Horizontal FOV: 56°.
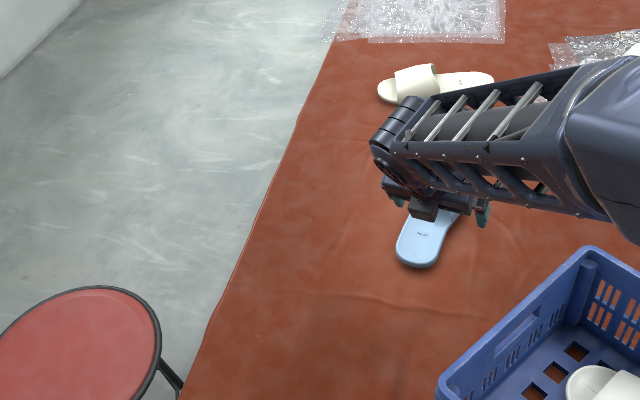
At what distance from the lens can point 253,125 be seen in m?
2.363

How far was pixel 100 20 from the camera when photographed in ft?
10.334

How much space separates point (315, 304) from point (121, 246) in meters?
1.191

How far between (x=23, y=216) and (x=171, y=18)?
1.398 m

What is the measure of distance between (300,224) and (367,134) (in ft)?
0.922

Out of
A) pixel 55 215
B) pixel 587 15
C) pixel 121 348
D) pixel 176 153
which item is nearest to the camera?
pixel 121 348

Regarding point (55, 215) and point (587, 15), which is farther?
point (55, 215)

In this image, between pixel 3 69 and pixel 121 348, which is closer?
pixel 121 348

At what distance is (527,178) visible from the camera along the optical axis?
1.365ft

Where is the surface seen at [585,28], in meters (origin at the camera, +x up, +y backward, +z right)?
(0.419, -1.464, 0.648)

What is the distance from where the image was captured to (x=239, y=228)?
1.977 m

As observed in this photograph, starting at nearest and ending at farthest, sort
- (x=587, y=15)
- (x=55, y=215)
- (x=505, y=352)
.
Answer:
1. (x=505, y=352)
2. (x=587, y=15)
3. (x=55, y=215)

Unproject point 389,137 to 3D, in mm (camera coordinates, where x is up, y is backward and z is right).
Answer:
(65, -622, 72)

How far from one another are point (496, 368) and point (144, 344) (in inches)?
27.39

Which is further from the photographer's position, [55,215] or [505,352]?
[55,215]

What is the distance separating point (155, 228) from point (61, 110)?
3.065 ft

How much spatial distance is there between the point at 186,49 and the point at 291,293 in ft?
6.941

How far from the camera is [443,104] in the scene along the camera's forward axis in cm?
58.8

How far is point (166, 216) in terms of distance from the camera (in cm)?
205.5

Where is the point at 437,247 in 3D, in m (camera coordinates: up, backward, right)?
(-0.080, -1.016, 0.199)

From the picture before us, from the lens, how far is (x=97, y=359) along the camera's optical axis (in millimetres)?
1165

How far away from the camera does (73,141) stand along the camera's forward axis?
242.0cm

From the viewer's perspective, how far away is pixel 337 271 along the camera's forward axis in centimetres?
102.2
